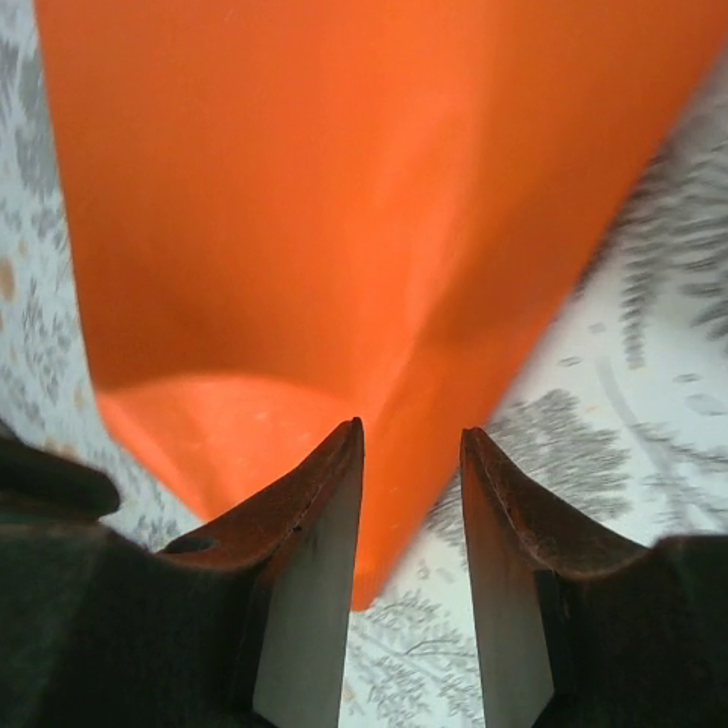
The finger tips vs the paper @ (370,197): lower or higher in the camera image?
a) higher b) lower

b

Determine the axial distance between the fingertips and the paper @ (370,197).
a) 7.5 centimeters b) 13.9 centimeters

a

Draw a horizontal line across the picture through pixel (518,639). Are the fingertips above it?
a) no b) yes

b

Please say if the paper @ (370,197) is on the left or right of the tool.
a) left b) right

a

